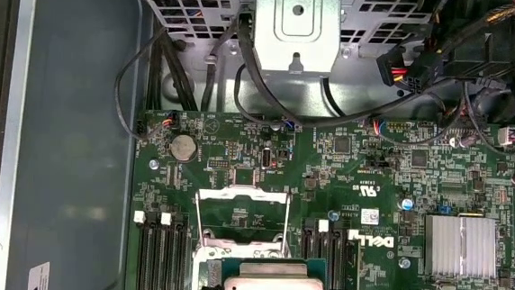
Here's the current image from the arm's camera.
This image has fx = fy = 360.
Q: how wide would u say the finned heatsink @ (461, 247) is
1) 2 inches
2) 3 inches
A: 1)
